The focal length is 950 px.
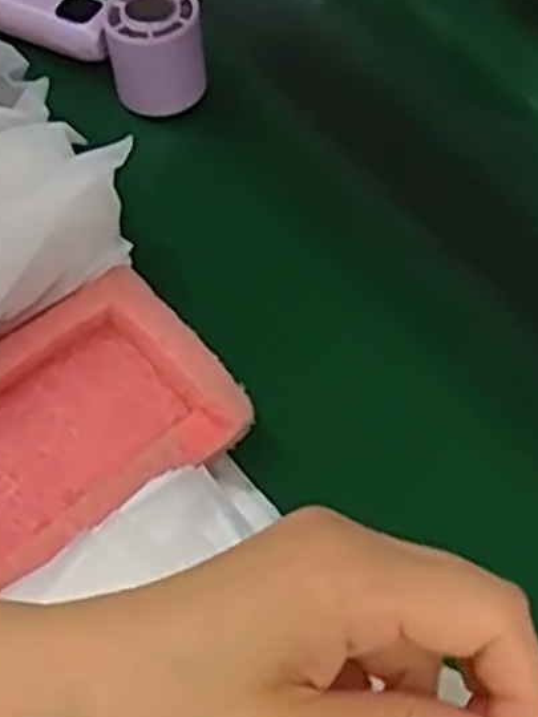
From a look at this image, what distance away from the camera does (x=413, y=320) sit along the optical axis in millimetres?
568

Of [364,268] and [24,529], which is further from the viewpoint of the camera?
[364,268]

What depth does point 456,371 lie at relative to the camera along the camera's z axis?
0.570m

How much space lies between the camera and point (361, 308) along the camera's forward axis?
0.562 meters

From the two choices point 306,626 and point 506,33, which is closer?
point 306,626

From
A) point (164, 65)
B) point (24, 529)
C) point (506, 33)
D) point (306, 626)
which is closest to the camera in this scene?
point (306, 626)

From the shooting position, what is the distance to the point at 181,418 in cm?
44.3

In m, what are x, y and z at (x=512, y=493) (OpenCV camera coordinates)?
(0.141, 0.078, 0.569)

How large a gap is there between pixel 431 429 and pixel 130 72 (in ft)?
0.885

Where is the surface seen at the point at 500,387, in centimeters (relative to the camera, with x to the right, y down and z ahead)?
(13.4, 1.7, 56.8)

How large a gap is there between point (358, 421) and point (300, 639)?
350 millimetres

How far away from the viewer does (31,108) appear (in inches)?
18.76

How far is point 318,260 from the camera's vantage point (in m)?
0.555

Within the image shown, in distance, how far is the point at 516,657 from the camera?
0.753ft

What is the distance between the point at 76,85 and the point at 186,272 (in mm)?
129

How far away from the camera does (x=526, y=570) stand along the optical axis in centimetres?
56.5

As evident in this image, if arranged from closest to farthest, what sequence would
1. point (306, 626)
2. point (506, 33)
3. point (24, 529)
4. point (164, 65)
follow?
point (306, 626) < point (24, 529) < point (164, 65) < point (506, 33)

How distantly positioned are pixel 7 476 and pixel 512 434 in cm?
29.6

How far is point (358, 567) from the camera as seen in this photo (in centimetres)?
22.9

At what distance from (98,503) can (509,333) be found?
0.913ft

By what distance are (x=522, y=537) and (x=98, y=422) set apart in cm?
26.8

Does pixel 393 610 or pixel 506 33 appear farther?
pixel 506 33

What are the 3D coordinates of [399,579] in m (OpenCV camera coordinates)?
(0.030, 0.052, 0.228)
